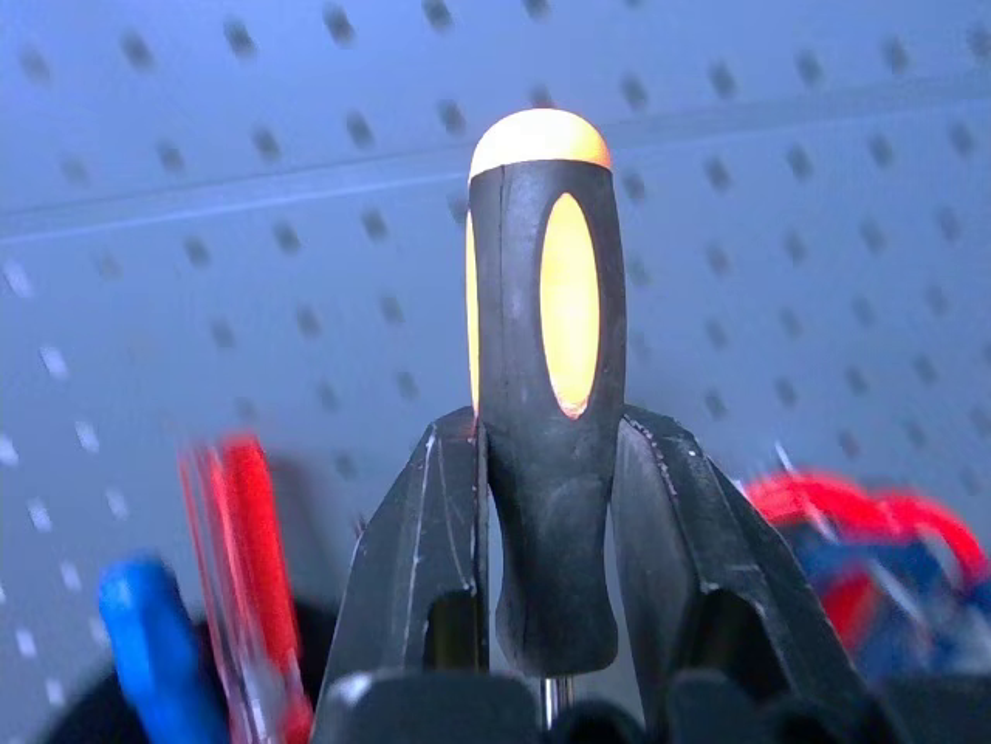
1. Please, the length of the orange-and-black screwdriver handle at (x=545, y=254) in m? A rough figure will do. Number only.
0.09
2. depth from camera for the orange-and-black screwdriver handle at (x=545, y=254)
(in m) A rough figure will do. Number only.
0.09
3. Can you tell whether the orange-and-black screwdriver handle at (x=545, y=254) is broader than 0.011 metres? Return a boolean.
true
